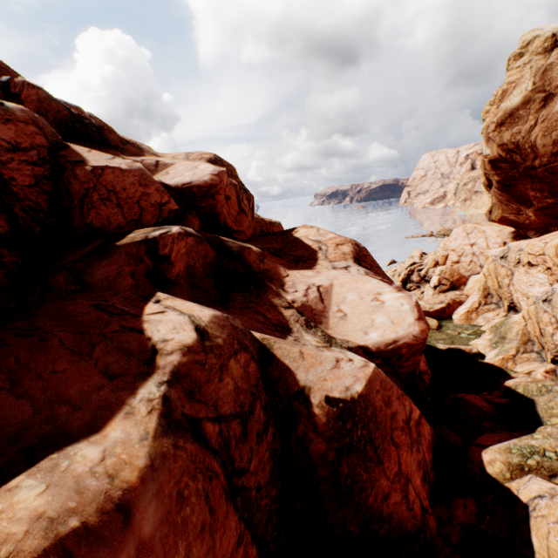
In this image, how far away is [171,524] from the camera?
456 centimetres

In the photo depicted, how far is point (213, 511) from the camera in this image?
5.76 metres

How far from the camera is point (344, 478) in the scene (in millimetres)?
8656

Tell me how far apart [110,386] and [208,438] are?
2559 millimetres

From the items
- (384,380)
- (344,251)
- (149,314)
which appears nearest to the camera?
(149,314)

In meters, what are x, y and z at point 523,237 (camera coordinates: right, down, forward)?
(28.71, -4.86, 32.75)

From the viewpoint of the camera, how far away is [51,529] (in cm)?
352

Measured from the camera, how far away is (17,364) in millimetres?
6340

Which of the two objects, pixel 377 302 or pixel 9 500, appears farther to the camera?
pixel 377 302

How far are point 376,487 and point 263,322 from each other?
7.05 metres

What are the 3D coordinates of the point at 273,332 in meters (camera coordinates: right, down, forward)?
(-0.24, 2.24, 11.65)

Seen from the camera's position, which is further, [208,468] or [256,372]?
[256,372]

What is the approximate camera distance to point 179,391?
680 centimetres

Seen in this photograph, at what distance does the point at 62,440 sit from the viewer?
194 inches

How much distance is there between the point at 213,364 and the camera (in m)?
8.07

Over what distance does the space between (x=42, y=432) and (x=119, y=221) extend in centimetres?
1141

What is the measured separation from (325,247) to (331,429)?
1373cm

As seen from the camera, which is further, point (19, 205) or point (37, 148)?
point (37, 148)

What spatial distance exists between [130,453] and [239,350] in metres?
4.37

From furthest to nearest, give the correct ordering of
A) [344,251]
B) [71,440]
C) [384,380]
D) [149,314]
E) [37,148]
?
[344,251]
[37,148]
[384,380]
[149,314]
[71,440]

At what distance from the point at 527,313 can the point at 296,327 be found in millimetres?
22585

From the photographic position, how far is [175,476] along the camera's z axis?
5078 mm

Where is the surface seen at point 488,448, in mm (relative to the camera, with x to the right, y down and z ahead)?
(9430, 7626, 12547)
